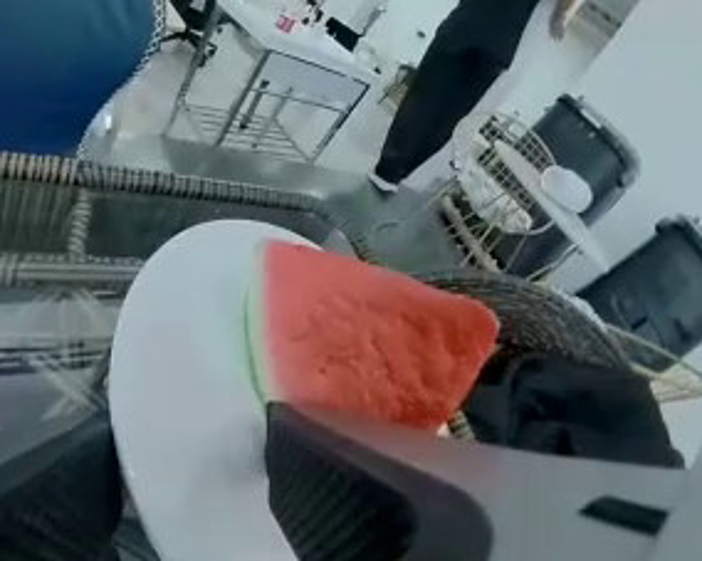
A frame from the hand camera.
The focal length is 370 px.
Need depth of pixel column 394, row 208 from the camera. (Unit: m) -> 2.117m
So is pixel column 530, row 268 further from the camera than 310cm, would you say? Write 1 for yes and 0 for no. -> 0
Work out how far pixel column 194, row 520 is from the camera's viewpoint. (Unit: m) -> 0.090m
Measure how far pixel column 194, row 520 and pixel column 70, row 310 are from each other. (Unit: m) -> 0.086m
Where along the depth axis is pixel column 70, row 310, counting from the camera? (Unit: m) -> 0.112m
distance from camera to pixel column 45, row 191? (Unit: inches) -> 4.8in
